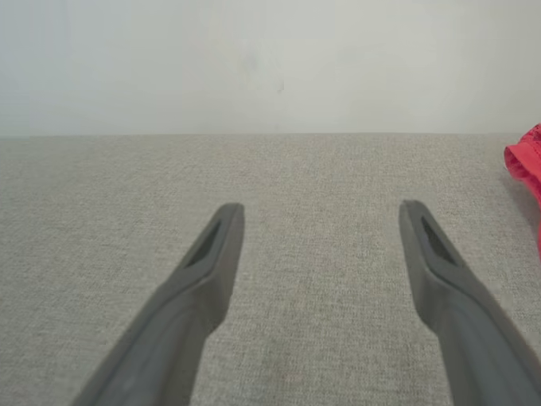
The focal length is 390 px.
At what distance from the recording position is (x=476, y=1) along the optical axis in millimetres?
401

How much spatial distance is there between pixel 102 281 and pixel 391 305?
0.15 metres

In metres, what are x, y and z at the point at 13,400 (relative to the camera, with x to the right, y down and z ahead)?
(-0.101, 0.078, 0.167)

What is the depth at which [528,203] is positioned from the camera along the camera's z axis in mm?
223

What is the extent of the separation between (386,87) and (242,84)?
0.615 ft

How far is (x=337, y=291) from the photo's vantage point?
18.6cm

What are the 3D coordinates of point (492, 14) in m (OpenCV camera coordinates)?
(0.251, -0.215, 0.403)

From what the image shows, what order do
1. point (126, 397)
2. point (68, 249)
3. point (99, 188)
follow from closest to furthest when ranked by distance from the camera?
1. point (126, 397)
2. point (68, 249)
3. point (99, 188)

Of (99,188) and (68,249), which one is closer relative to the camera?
(68,249)

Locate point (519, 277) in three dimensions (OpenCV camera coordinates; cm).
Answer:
(12.3, 3.7, 17.5)

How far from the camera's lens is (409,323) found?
0.541 feet

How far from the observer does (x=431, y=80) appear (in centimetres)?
45.6

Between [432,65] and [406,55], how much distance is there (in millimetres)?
35

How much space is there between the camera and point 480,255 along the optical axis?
0.19 metres

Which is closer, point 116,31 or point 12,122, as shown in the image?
point 116,31

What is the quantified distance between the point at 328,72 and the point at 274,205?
29.2 cm

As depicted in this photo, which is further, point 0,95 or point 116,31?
point 0,95

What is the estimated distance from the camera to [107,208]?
27.8cm

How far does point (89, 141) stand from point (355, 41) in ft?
1.01

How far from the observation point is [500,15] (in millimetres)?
401

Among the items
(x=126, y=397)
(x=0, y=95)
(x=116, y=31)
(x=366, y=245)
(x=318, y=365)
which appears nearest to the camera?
(x=126, y=397)

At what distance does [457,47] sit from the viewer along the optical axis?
0.43m

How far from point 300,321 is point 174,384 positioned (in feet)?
0.37
